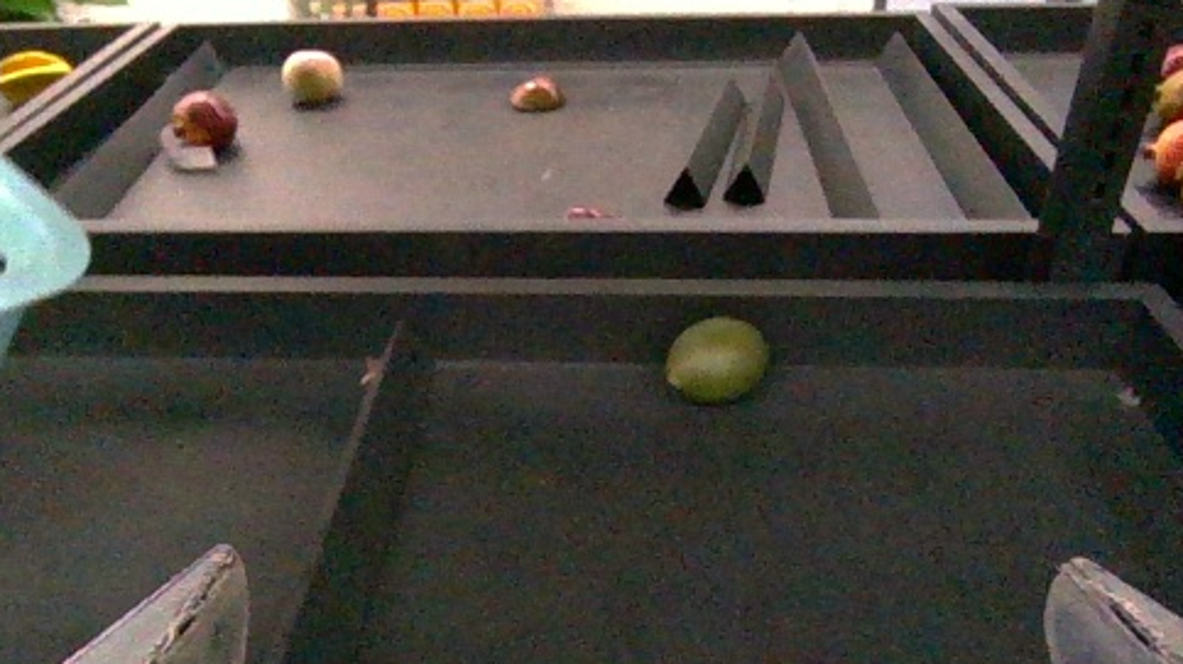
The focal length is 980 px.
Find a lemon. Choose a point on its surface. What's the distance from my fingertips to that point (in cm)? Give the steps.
Where the fingertips would meet: pixel (643, 589), depth ≈ 10.0 cm
Lemon: pixel (721, 356), depth ≈ 77.9 cm
Ahead = object depth - fingertip depth = 77.9 - 10.0 = 67.9 cm
Right of the fingertips ≈ 11.5 cm
Down from the fingertips ≈ -3.3 cm
Distance = √(ahead² + right² + down²) = √(67.9² + 11.5² + (-3.3)²) = 68.9 cm
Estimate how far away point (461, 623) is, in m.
0.62
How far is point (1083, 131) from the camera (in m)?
0.76
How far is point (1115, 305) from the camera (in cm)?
79.0
